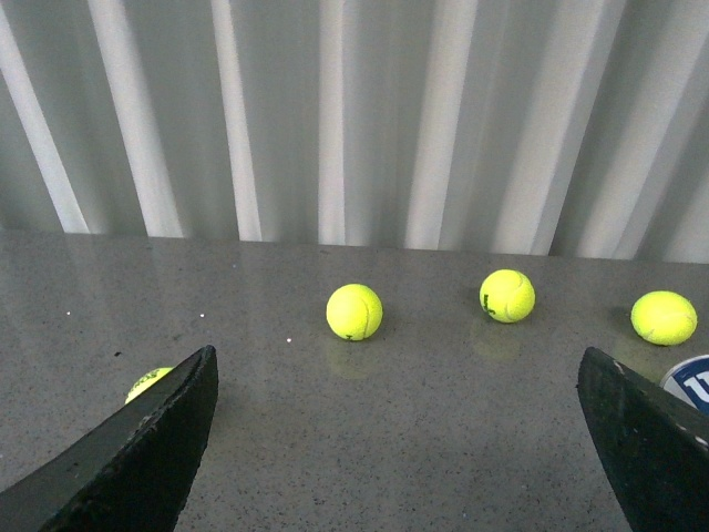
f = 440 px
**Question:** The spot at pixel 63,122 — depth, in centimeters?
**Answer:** 64.9 cm

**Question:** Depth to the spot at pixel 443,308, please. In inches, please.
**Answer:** 23.8 in

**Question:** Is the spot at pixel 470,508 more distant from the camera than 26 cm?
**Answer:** yep

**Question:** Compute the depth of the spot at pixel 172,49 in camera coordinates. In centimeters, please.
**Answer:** 60.7 cm

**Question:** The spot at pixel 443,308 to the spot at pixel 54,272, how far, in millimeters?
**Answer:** 558 mm

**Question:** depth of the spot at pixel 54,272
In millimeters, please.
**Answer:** 634 mm

